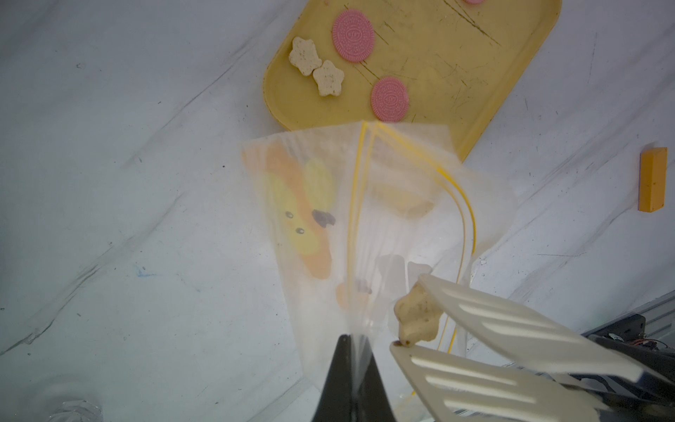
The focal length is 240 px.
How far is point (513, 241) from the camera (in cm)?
33.4
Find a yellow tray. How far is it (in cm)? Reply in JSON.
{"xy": [458, 49], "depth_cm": 26.0}
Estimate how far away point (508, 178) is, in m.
0.311
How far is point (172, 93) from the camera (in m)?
0.208
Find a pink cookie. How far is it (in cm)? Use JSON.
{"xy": [352, 28], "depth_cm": 22.9}
